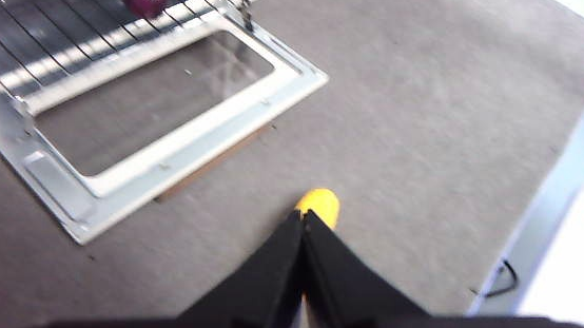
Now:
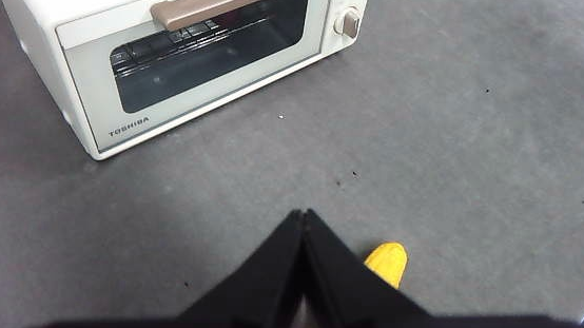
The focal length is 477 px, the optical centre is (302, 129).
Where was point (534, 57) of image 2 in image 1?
[435, 12]
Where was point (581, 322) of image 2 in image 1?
[506, 249]
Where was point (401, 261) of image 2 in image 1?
[333, 208]
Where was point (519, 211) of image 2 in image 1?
[438, 152]
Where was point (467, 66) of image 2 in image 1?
[375, 21]
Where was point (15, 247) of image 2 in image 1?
out of view
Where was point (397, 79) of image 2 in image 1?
[309, 34]
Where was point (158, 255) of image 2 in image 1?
[52, 231]
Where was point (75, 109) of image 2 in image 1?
out of view
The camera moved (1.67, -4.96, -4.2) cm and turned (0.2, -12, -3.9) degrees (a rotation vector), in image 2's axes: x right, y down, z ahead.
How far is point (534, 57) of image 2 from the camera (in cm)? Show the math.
Same point in image 1: (435, 12)
Lens distortion: small
Without the rotation = (435, 12) rotated by (-0.2, 12, 3.9) degrees = (560, 17)
Shift in y = 17 - 57 = -40 px
Pixels from centre = 17 - 129 = -112 px
Depth = (focal length · move down - pixels from centre · move ahead) / shift = (477 · (-4.96) - (-112) · (-4.2)) / (-40) = (-2365.92 - 470.4) / (-40) = -2836.32 / (-40) = 70.9 cm
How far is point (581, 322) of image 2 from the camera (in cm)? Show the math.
Same point in image 1: (506, 249)
Lens distortion: small
Without the rotation = (506, 249) rotated by (-0.2, 12, 3.9) degrees = (628, 285)
Shift in x = 628 - 581 = 47 px
Pixels from centre = 628 - 302 = 326 px
Depth = (focal length · move right - pixels from centre · move ahead) / shift = (477 · 1.67 - 326 · (-4.2)) / 47 = (796.59 - (-1369.2)) / 47 = 2165.79 / 47 = 46.1 cm
